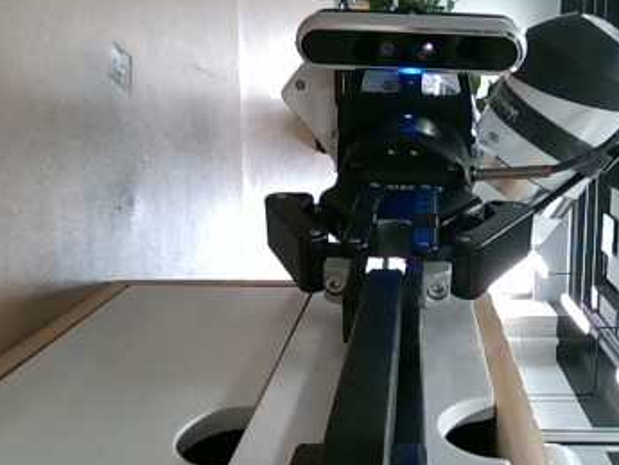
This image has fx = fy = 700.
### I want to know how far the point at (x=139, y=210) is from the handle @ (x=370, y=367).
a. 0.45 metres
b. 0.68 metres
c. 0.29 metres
c

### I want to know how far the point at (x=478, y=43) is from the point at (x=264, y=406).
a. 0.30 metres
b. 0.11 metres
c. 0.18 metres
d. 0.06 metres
c

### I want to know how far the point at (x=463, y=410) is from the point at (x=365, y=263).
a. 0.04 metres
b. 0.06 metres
b

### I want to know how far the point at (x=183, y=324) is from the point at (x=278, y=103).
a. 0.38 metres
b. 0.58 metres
b

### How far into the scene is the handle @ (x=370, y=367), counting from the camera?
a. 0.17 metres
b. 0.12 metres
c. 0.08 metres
a

